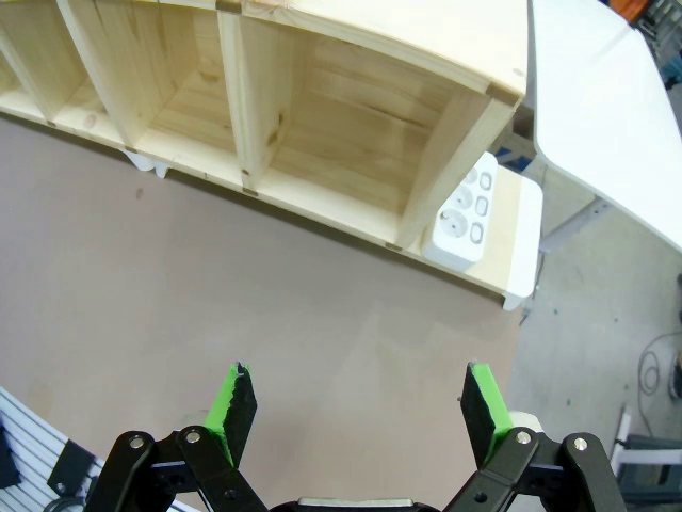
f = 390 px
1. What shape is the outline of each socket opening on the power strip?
Round
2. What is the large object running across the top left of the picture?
A wooden shelf with compartments
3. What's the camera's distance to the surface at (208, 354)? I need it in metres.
0.448 m
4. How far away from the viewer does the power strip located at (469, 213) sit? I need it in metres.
0.466 m
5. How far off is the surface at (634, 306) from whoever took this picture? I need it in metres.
1.667 m
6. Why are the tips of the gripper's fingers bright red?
They aren't red; the gripper's fingers have bright green on them.
